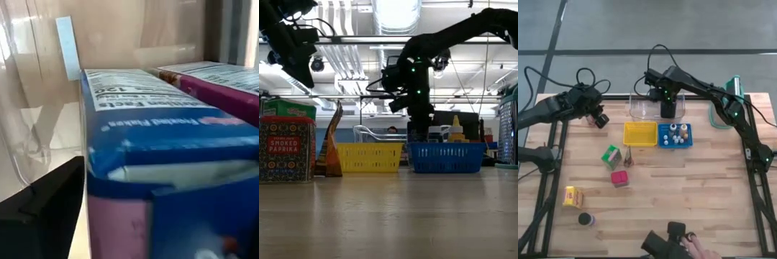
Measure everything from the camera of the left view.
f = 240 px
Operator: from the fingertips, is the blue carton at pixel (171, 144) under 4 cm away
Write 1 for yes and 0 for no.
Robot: 0
